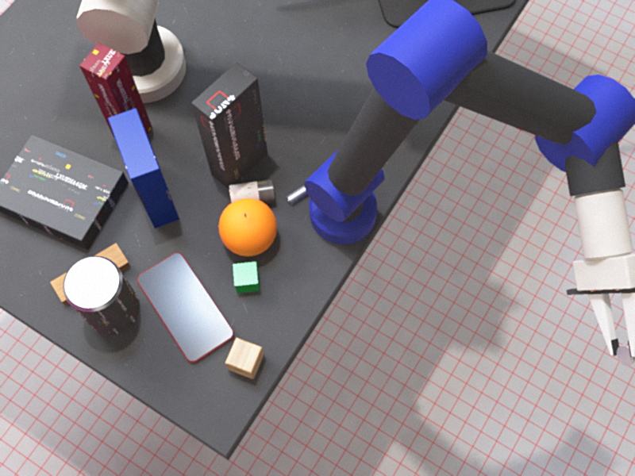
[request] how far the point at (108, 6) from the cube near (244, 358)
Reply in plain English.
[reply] Looks like 48.8 cm.
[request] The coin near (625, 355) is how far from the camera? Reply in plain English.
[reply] Roughly 82.6 cm from the viewpoint.
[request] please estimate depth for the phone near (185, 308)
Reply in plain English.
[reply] Maybe 108.0 cm.
